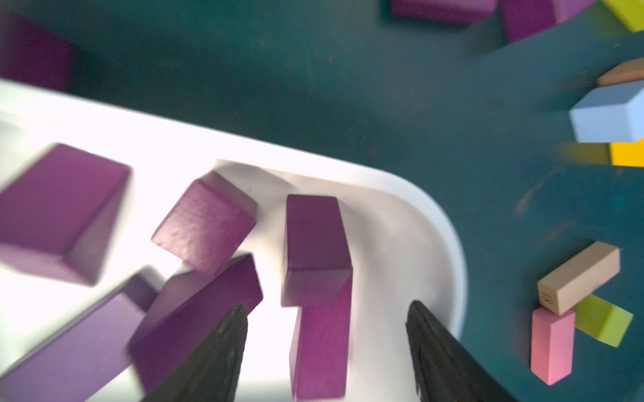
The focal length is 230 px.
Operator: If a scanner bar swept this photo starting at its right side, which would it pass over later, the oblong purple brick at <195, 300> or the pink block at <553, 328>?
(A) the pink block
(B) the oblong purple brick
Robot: (B)
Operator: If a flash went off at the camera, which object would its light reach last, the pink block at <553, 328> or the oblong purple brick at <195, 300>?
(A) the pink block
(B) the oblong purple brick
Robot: (A)
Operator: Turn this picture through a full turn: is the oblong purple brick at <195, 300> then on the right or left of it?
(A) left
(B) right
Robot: (A)
